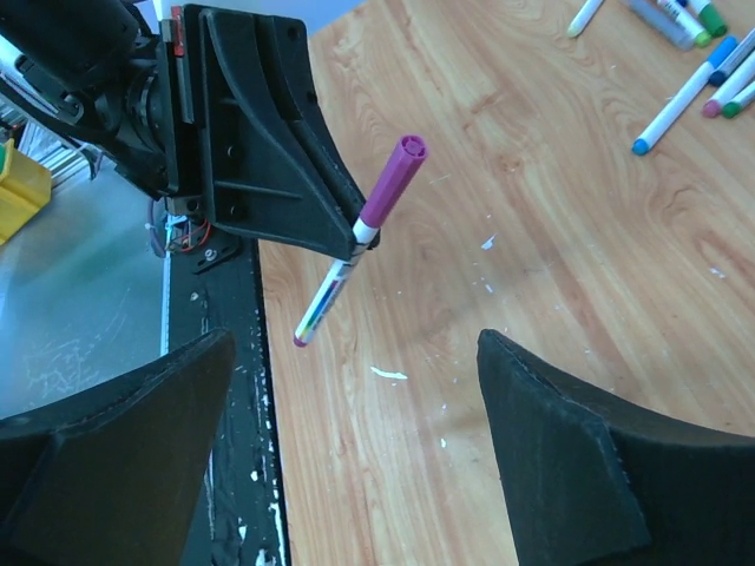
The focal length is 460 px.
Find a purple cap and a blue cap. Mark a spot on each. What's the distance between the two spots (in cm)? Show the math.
Purple cap: at (409, 152), depth ≈ 17.2 cm
Blue cap: at (722, 52), depth ≈ 36.5 cm
Difference across the image ≈ 29.8 cm
Depth difference = 36.5 - 17.2 = 19.3 cm
Distance = √(difference across the image² + depth difference²) = √(29.8² + 19.3²) = 35.5 cm
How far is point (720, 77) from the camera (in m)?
0.360
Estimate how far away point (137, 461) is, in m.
0.089
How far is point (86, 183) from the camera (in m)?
0.787
